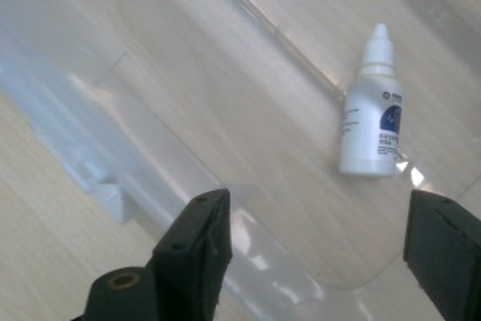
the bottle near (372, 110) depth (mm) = 181
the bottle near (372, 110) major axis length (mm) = 86
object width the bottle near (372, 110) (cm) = 3
